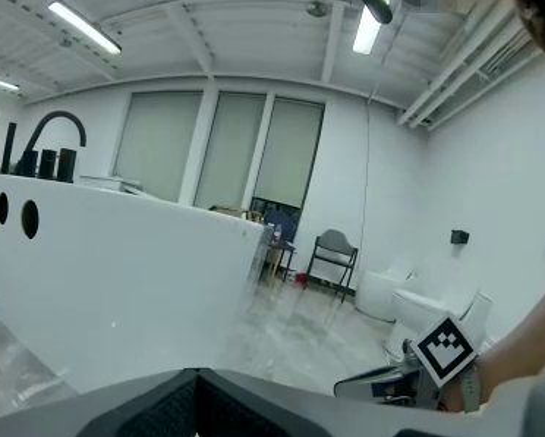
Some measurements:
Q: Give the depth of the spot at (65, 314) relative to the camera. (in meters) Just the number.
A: 0.343
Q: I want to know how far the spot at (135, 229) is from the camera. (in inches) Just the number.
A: 13.6
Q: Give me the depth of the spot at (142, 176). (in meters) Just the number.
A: 3.482
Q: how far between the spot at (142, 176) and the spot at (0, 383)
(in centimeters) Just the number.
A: 384.0
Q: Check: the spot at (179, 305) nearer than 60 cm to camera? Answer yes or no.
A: Yes
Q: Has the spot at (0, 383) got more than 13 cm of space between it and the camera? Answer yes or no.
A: Yes
